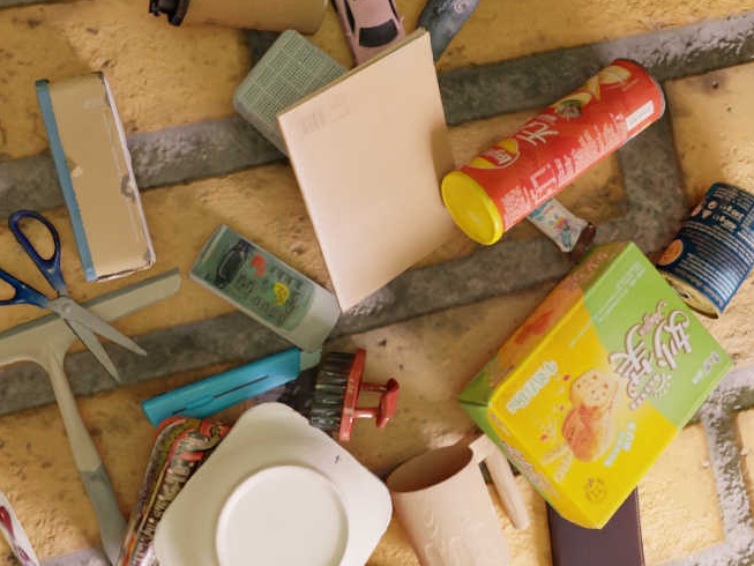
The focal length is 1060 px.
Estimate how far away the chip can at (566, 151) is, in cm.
95.0
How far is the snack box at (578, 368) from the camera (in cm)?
96.0
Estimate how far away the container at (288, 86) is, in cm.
91.5
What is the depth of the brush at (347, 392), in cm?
89.1
